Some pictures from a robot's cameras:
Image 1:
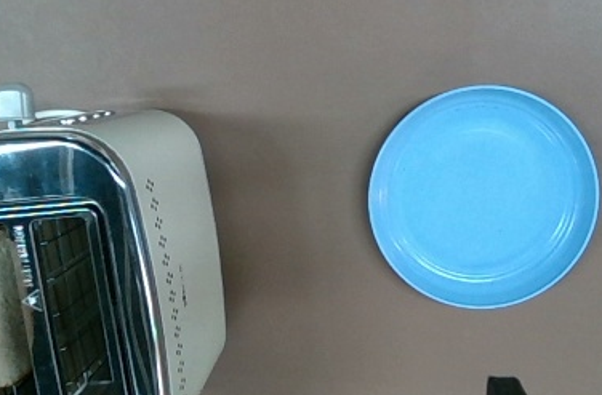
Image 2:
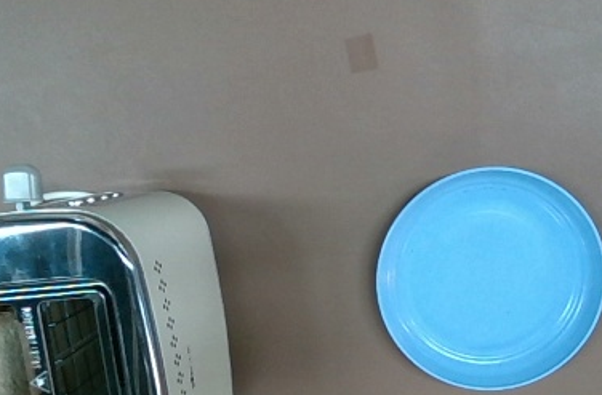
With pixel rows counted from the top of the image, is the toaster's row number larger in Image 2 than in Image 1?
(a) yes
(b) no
a
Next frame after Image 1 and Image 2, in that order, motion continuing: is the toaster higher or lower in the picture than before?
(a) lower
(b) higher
a
